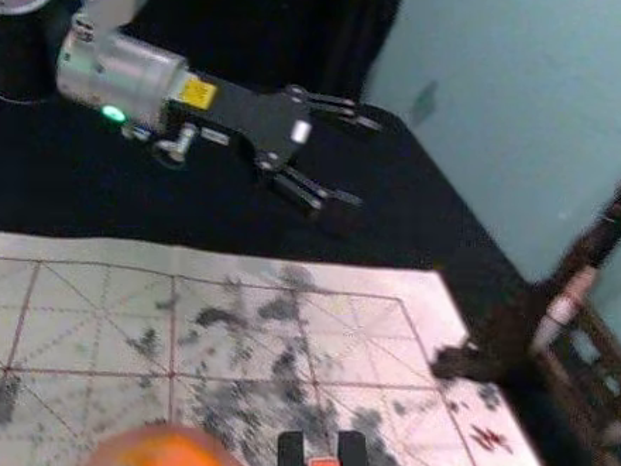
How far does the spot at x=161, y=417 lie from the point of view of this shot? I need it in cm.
33 cm

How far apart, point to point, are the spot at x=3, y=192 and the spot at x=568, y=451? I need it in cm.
49 cm

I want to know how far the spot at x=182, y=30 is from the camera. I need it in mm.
900 mm

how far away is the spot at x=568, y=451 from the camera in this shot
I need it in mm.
389 mm

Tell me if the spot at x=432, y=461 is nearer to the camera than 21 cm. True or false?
False

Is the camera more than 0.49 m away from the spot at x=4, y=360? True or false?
False

